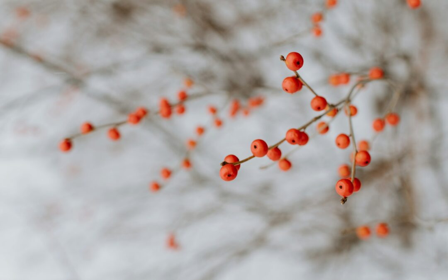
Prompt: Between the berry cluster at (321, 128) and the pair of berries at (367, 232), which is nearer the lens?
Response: The berry cluster is closer to the camera.

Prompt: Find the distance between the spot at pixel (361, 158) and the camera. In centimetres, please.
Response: The spot at pixel (361, 158) sits about 14.4 centimetres away.

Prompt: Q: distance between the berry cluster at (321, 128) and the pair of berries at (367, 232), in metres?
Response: Just about 0.086 metres.

